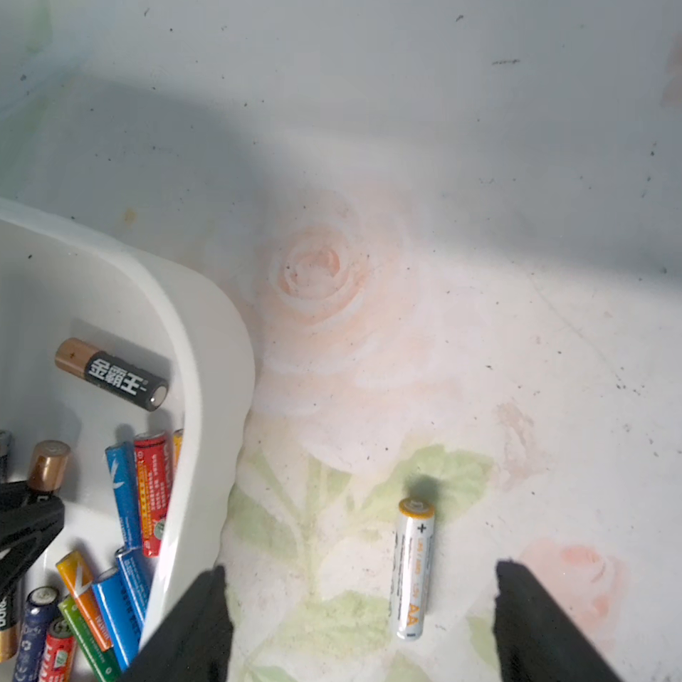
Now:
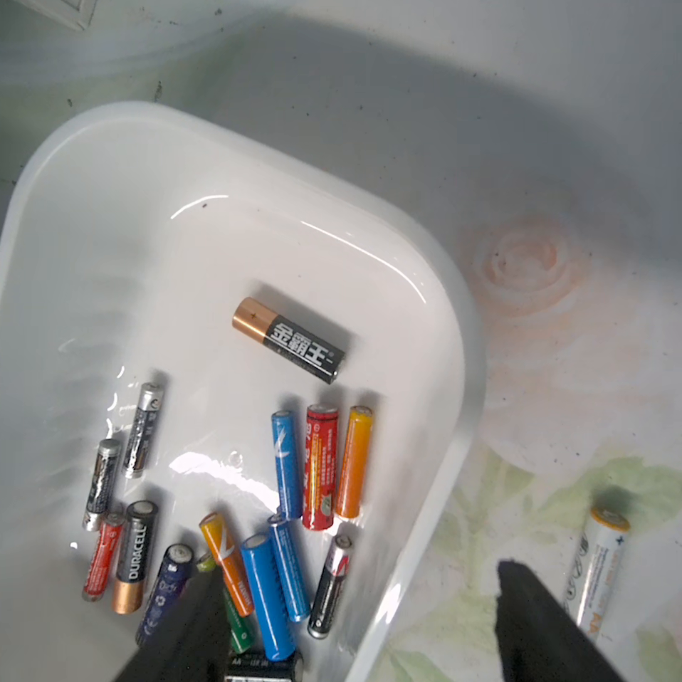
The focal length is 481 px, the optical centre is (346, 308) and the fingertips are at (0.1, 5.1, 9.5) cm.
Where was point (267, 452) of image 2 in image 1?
[106, 485]
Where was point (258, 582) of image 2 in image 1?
[110, 615]
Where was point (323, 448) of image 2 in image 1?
[149, 473]
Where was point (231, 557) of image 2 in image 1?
[86, 593]
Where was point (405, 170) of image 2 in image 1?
[197, 200]
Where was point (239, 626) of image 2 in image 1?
[103, 661]
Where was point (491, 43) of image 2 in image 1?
[254, 72]
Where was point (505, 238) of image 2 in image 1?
[292, 251]
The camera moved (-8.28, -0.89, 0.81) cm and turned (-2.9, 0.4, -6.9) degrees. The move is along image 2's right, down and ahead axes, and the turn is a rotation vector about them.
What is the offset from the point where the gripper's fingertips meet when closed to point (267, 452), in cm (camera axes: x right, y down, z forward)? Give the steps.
Same point in image 1: (106, 485)
Lens distortion: small
Corrected for the turn = (106, 485) rotated by (2.9, -0.4, 6.9) degrees = (88, 429)
Parallax in x = 88 - 267 = -179 px
Pixels from centre = 88 - 346 = -258 px
Depth = (focal length * move right - pixels from centre * move ahead) / parallax = (481 * (-8.28) - (-258) * 0.81) / (-179) = (-3982.68 - (-208.98)) / (-179) = -3773.7 / (-179) = 21.1 cm
Right of the camera ~ -3.5 cm
Down from the camera ~ 5.9 cm
Offset = (right, down, depth) - fingertips = (-3.5, 5.9, 21.1) - (0.1, 5.1, 9.5) = (-3.6, 0.8, 11.6) cm
Between the fingers? no
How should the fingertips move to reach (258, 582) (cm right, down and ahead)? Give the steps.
Same point in image 1: (110, 615)
Lens distortion: small
Corrected for the turn = (110, 615) rotated by (2.9, -0.4, 6.9) degrees = (80, 553)
Parallax in x = 80 - 258 = -178 px
Pixels from centre = 80 - 346 = -266 px
Depth = (focal length * move right - pixels from centre * move ahead) / parallax = (481 * (-8.28) - (-266) * 0.81) / (-178) = (-3982.68 - (-215.46)) / (-178) = -3767.22 / (-178) = 21.2 cm
Right of the camera ~ -3.9 cm
Down from the camera ~ 11.3 cm
Offset = (right, down, depth) - fingertips = (-3.9, 11.3, 21.2) - (0.1, 5.1, 9.5) = (-4.0, 6.2, 11.7) cm
Between the fingers? no
